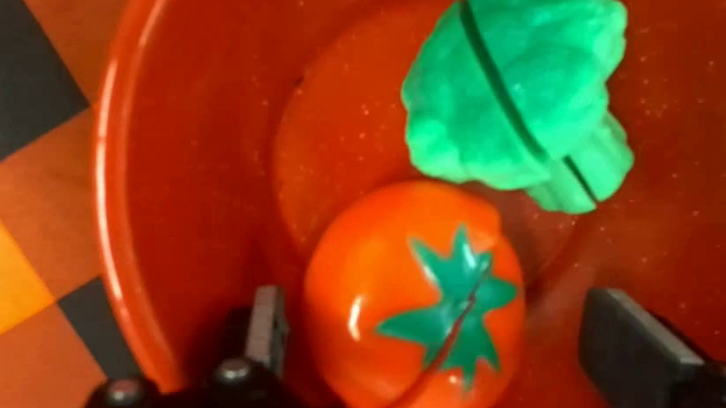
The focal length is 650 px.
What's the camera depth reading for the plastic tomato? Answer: The plastic tomato appears at a camera distance of 0.154 m.
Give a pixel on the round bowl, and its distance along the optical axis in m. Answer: <109, 156>, 0.137 m
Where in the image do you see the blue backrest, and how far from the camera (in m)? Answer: I can't see the blue backrest here.
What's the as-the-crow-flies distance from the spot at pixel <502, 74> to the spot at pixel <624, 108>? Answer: The straight-line distance between the spot at pixel <502, 74> and the spot at pixel <624, 108> is 0.057 m.
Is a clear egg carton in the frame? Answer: Nope.
